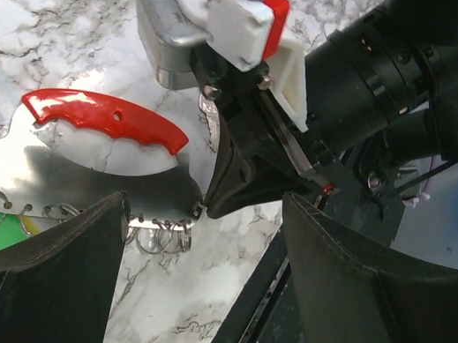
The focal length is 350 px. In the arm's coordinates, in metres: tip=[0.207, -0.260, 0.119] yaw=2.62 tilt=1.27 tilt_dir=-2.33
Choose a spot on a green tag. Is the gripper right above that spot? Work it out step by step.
Green tag: pixel (8, 234)
Where the gripper would land: (115, 223)
Offset right in the image ≈ -0.062 m
Offset up in the image ≈ -0.010 m
Image right, in the arm's axes = (cos(yaw), sin(yaw)) = (cos(2.62), sin(2.62)) = (-0.867, 0.498)
Image up, in the arm's axes = (-sin(yaw), cos(yaw)) = (-0.498, -0.867)
Move = offset right × image right + offset up × image up = -0.062 × (-0.867, 0.498) + (-0.010) × (-0.498, -0.867) = (0.059, -0.022) m
Target = tip + move = (0.207, -0.260) + (0.059, -0.022) = (0.266, -0.282) m
Length of the move = √(0.059² + (-0.022)²) = 0.063 m
Lined up (within 0.02 m)? 0.063 ≥ 0.02, so no
